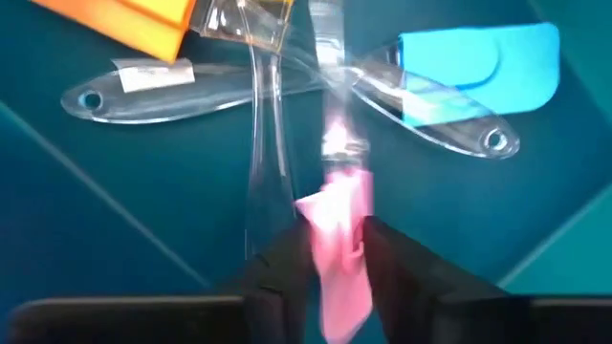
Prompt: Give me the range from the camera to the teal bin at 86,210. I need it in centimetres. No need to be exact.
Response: ~11 centimetres

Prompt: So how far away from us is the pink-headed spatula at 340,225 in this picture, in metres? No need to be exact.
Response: ~0.11 metres

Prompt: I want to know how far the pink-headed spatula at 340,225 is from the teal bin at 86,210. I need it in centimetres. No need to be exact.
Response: ~9 centimetres

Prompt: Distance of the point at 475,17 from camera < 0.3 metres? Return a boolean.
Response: True

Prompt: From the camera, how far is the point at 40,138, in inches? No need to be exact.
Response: ~4 inches

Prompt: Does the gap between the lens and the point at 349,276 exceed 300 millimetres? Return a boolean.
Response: False

